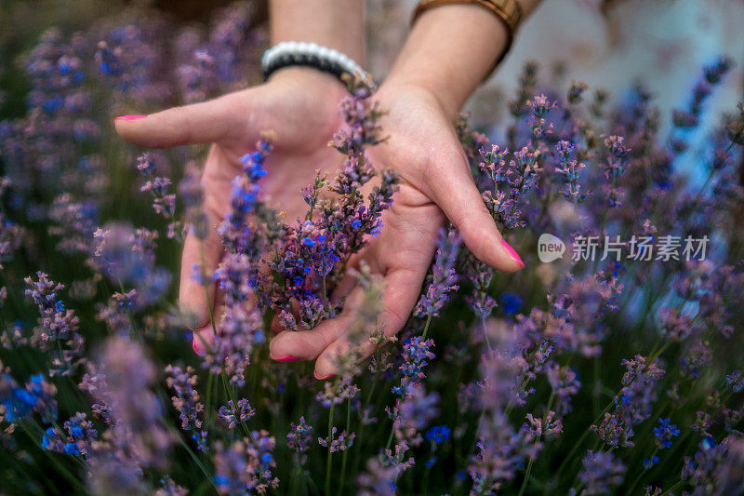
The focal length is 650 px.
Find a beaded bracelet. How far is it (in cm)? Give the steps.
Position in the image: (310, 60)
Opposite edges: (263, 54), (367, 73)
Size in the image = sqrt((367 - 263)^2 + (73 - 54)^2) = 106 px
Real size: about 6.3 cm
Distance = focal length * real size / size in the image = 650 * 6.3 / 106 = 38.6 cm
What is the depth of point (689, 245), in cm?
32.0
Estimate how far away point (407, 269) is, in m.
0.30
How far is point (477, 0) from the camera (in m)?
0.38
